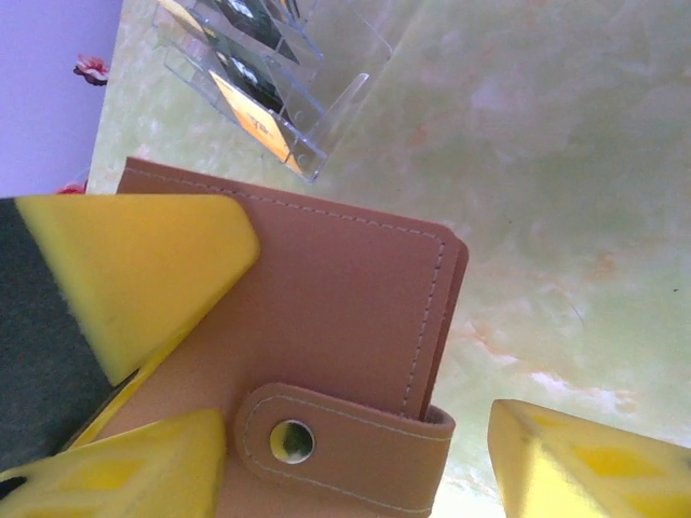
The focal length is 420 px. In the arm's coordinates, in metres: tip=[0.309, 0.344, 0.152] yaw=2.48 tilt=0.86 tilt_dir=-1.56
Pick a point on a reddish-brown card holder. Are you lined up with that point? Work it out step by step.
Reddish-brown card holder: pixel (324, 302)
Where the gripper would land if lowered vertically: (356, 424)
Gap right in the picture ≈ 0.001 m
Gap up in the picture ≈ 0.026 m
Picture right, in the arm's axes = (cos(yaw), sin(yaw)) = (cos(2.48), sin(2.48)) = (-0.789, 0.614)
Picture up, in the arm's axes = (-sin(yaw), cos(yaw)) = (-0.614, -0.789)
Move = gap right × picture right + gap up × picture up = 0.001 × (-0.789, 0.614) + 0.026 × (-0.614, -0.789) = (-0.017, -0.020) m
Target = tip + move = (0.309, 0.344) + (-0.017, -0.020) = (0.292, 0.324) m
Distance to move = √((-0.017)² + (-0.020)²) = 0.026 m
Lined up (within 0.02 m)? 0.026 ≥ 0.02, so no
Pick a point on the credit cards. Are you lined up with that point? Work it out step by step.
Credit cards: pixel (249, 93)
Where the gripper would land if lowered vertically: (356, 424)
Gap right in the picture ≈ -0.146 m
Gap up in the picture ≈ 0.188 m
Picture right, in the arm's axes = (cos(yaw), sin(yaw)) = (cos(2.48), sin(2.48)) = (-0.789, 0.614)
Picture up, in the arm's axes = (-sin(yaw), cos(yaw)) = (-0.614, -0.789)
Move = gap right × picture right + gap up × picture up = -0.146 × (-0.789, 0.614) + 0.188 × (-0.614, -0.789) = (0.000, -0.238) m
Target = tip + move = (0.309, 0.344) + (0.000, -0.238) = (0.309, 0.106) m
Distance to move = √(0.000² + (-0.238)²) = 0.238 m
Lined up (within 0.02 m)? 0.238 ≥ 0.02, so no
